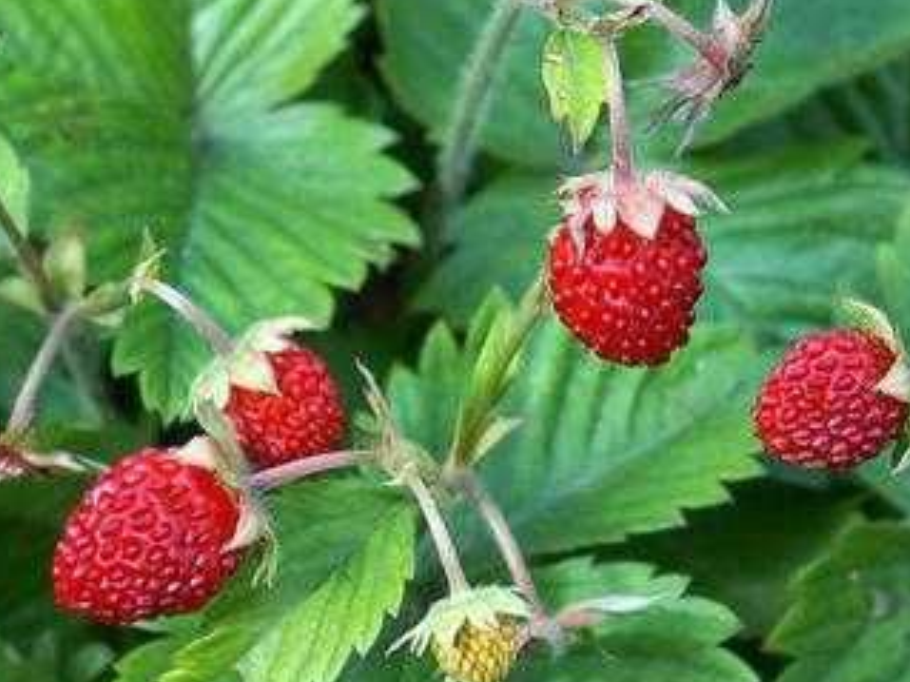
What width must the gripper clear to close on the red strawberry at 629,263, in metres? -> 0.012 m
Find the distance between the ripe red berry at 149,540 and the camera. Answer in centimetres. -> 31.9 cm
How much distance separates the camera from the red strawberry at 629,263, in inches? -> 12.4 in
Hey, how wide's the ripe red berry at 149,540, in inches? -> 0.5 in
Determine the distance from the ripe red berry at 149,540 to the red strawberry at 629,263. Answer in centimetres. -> 4.4 cm
